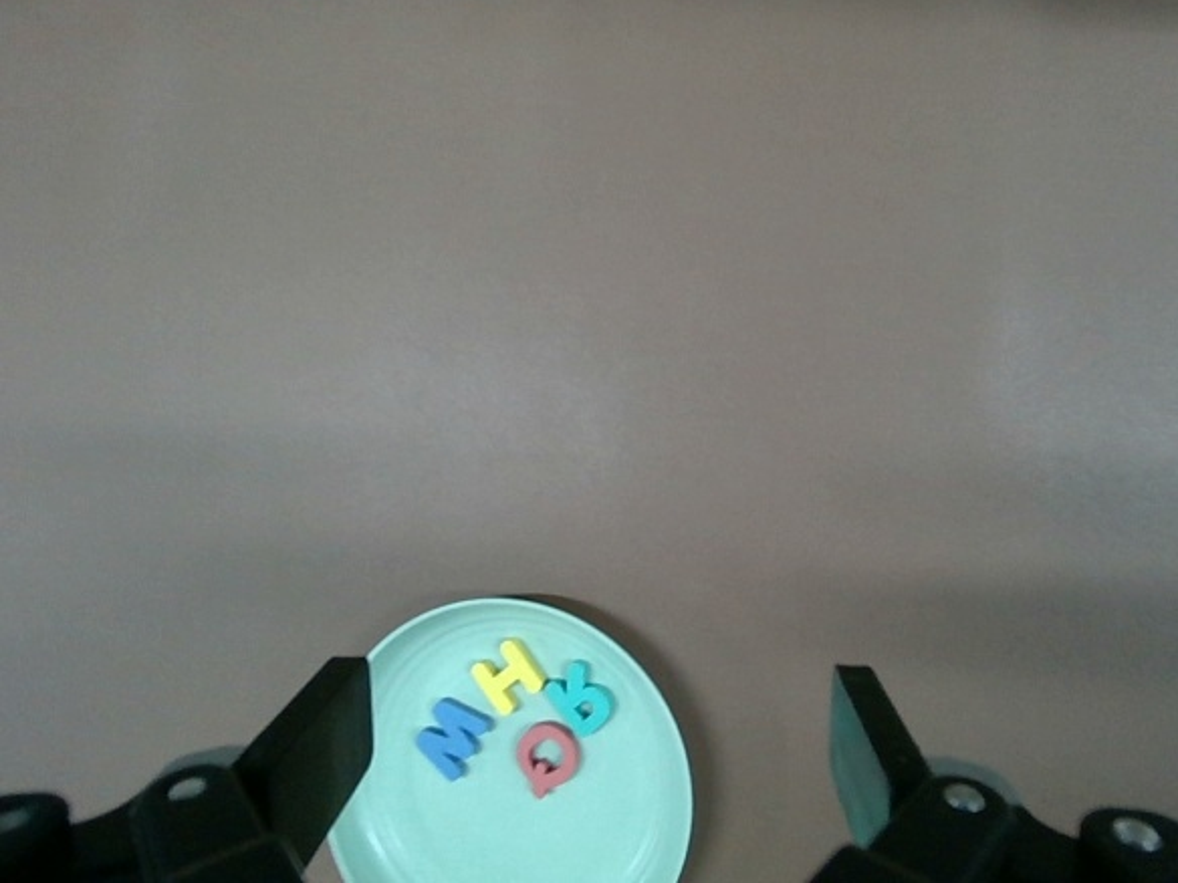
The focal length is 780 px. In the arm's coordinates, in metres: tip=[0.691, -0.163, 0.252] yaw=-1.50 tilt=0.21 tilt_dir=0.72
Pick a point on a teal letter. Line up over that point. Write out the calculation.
Teal letter: pixel (579, 694)
Where the gripper would land: (697, 560)
Error right in the picture ≈ -0.064 m
Error up in the picture ≈ -0.070 m
Picture right, in the arm's axes = (cos(yaw), sin(yaw)) = (cos(-1.50), sin(-1.50)) = (0.071, -0.997)
Picture up, in the arm's axes = (-sin(yaw), cos(yaw)) = (0.997, 0.071)
Move = error right × picture right + error up × picture up = -0.064 × (0.071, -0.997) + (-0.070) × (0.997, 0.071) = (-0.074, 0.059) m
New position = tip + move = (0.691, -0.163) + (-0.074, 0.059) = (0.617, -0.104) m
Distance to move = √((-0.074)² + 0.059²) = 0.095 m
Already lined up (within 0.02 m)? 0.095 ≥ 0.02, so no
